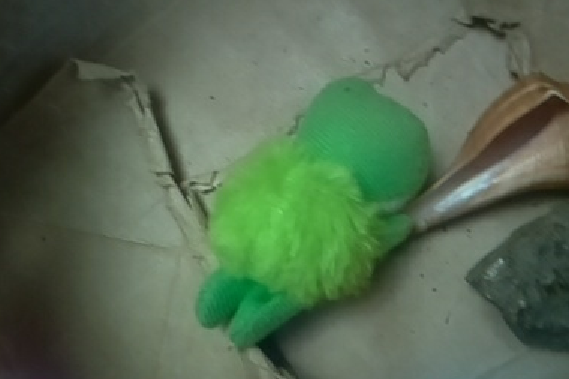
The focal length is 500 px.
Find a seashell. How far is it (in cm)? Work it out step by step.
Pixel: (550, 137)
Opposite edges: (525, 78), (555, 188)
Size in the image = sqrt((555 - 525)^2 + (188 - 78)^2) = 114 px
Actual size: about 2.8 cm
Distance from the camera = focal length * actual size / size in the image = 500 * 2.8 / 114 = 12.3 cm
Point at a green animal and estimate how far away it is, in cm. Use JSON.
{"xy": [306, 219], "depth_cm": 11.9}
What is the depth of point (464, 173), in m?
0.13
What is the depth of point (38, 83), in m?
0.17
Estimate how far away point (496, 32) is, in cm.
13.3
